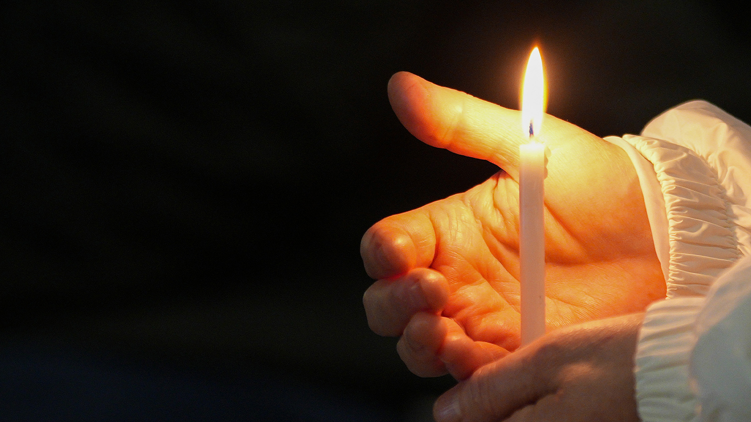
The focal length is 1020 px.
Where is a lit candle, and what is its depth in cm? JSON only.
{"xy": [532, 202], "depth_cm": 47.9}
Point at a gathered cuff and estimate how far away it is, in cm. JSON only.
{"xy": [670, 388], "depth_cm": 41.1}
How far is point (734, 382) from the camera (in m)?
0.384
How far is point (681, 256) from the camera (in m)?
0.631
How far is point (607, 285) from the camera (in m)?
0.662
